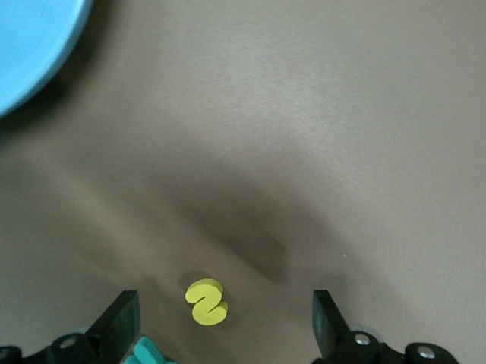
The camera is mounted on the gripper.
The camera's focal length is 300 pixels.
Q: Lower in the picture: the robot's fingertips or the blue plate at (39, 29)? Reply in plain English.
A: In the picture, the robot's fingertips appear lower than the blue plate at (39, 29).
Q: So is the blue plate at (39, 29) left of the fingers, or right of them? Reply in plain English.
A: Hmm, left.
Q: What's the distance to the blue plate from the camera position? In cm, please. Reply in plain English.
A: I'd estimate 14.1 cm.
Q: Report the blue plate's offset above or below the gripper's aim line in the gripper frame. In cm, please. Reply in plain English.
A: Estimate: 13.9 cm up.
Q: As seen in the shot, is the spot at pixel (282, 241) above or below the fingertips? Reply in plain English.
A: The spot at pixel (282, 241) appears above the fingertips in the shot.
